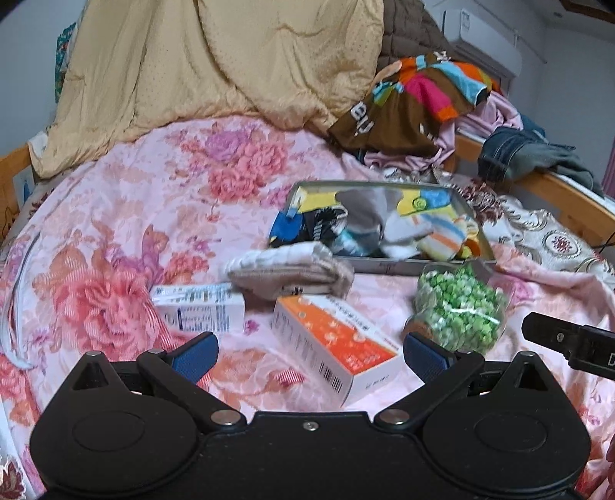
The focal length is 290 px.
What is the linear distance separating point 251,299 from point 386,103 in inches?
27.10

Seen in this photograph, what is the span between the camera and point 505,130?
0.529m

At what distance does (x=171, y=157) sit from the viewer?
631 mm

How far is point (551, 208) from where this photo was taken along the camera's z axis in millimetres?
463

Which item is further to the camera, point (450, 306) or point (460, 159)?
point (460, 159)

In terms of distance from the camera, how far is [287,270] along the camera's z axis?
12.34 inches

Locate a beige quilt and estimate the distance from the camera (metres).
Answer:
(215, 65), 0.775 metres

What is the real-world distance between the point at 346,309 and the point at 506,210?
42.2 cm

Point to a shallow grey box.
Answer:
[384,266]

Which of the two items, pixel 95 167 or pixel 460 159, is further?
pixel 460 159

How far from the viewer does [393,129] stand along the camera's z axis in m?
0.694

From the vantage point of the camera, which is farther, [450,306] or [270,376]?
[450,306]

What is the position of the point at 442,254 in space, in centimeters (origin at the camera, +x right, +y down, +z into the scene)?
(18.7, -1.6, 37.9)

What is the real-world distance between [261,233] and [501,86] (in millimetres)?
2436

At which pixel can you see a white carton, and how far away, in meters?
[200, 308], 0.289 meters

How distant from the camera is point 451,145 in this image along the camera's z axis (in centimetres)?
67.5

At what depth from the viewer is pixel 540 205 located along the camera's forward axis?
487 mm

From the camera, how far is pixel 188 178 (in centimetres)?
61.0

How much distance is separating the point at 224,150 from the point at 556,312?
0.820 m

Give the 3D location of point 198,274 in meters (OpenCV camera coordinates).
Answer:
(-0.158, 0.013, 0.382)
